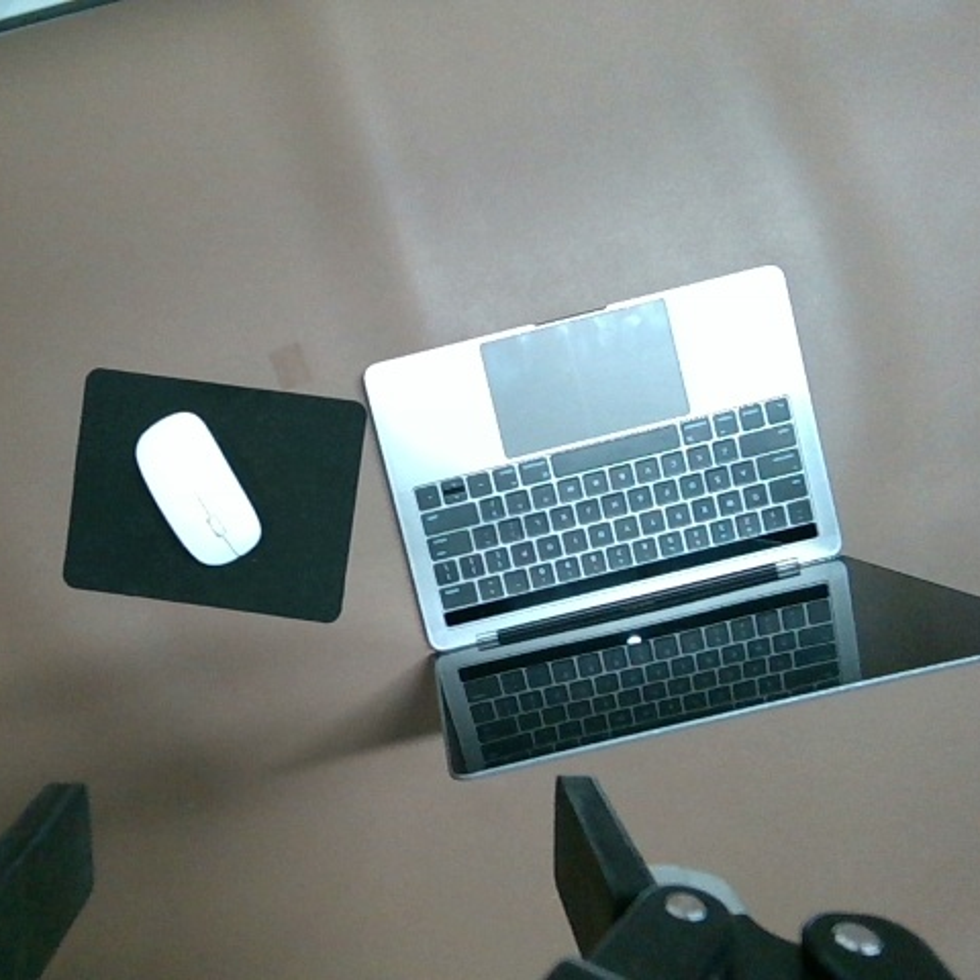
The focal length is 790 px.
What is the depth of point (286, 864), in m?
0.587
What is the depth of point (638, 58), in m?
0.550
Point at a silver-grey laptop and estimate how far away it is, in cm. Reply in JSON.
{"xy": [603, 460], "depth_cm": 55.9}
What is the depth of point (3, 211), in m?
0.568
